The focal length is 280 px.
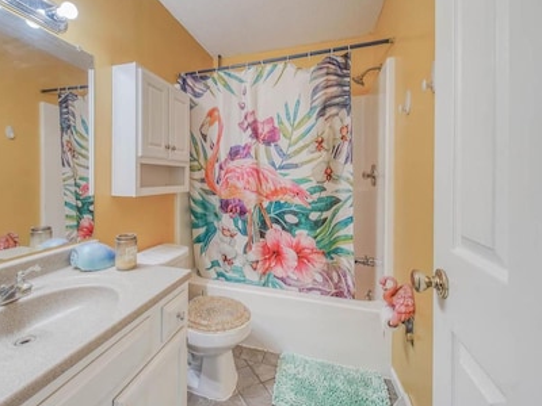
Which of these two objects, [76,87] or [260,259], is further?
[260,259]

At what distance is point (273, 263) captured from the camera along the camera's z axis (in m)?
1.92

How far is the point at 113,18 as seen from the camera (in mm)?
1338

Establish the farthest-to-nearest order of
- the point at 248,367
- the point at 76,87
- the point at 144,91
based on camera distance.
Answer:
the point at 248,367 → the point at 144,91 → the point at 76,87

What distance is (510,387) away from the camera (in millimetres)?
522

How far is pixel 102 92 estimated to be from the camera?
129 cm

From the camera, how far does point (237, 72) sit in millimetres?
1889

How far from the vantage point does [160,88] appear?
4.96ft

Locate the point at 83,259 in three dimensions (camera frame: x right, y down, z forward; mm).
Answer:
(-819, 242, 1106)

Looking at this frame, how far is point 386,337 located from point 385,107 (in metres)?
1.34

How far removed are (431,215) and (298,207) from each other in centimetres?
84

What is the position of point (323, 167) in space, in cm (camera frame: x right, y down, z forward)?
(29, -23, 182)

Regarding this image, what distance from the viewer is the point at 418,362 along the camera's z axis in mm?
1329

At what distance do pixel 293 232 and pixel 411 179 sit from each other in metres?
0.76

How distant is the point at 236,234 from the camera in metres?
1.96

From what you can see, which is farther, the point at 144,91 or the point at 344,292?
the point at 344,292

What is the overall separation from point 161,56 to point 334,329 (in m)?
2.05

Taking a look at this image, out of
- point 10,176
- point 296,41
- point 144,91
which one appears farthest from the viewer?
point 296,41

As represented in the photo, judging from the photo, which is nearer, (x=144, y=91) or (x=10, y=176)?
(x=10, y=176)

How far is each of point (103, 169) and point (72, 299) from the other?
654mm

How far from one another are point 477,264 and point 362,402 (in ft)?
4.30

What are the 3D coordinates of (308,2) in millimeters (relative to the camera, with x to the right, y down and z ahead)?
(204, -1259, 1788)

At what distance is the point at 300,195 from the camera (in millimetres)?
1858
